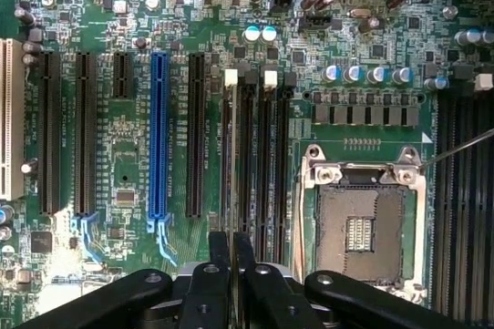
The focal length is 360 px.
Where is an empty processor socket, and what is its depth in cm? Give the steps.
Location: (361, 220)
Endpoints: (300, 219), (424, 220)
Apparent size = sqrt((424 - 300)**2 + (220 - 219)**2) = 124 px
Real size ~ 7.3 cm
Depth = focal length * real size / apparent size = 360 * 7.3 / 124 = 21.2 cm
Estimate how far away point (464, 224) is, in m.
0.205
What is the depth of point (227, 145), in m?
0.203
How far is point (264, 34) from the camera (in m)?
0.195
